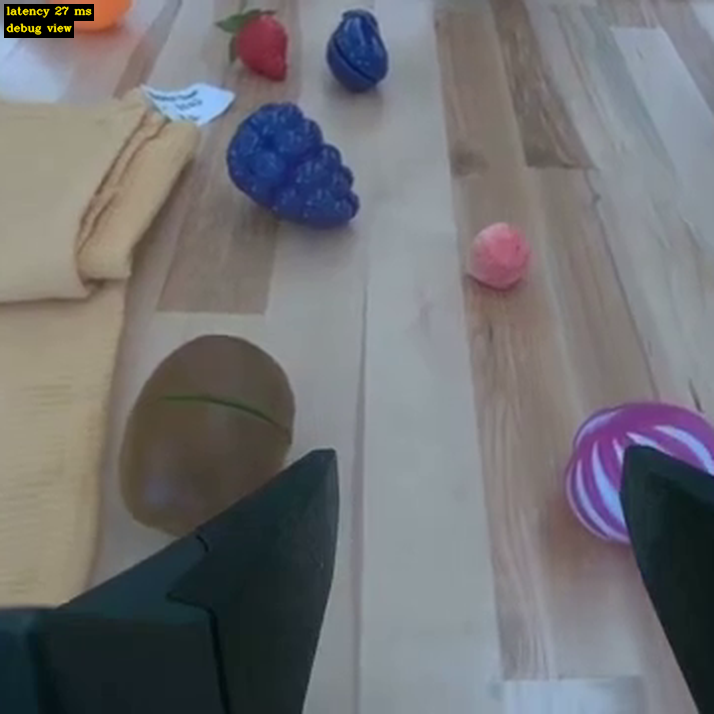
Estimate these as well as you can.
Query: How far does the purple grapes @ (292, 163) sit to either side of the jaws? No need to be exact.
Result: 7 cm left
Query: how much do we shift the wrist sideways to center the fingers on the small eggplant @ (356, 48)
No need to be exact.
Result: 5 cm left
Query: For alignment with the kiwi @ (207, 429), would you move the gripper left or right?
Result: left
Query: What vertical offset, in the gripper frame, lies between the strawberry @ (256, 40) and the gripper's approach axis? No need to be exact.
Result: 10 cm up
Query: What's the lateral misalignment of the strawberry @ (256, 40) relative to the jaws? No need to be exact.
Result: 11 cm left
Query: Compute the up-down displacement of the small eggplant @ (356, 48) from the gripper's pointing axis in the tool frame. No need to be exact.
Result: 10 cm up
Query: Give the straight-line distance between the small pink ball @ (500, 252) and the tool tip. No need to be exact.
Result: 19 cm
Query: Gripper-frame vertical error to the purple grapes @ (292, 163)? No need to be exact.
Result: 4 cm up
